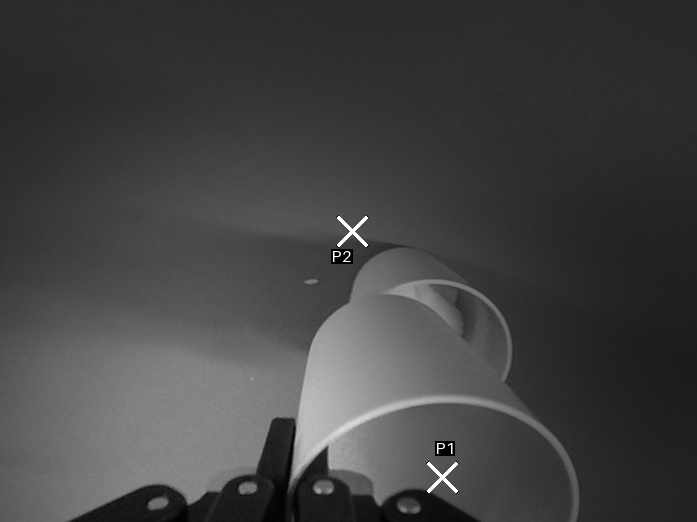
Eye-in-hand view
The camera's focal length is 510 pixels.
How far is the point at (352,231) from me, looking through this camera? 29 centimeters
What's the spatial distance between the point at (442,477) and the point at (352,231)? 15 centimeters
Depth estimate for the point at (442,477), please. 17 centimeters
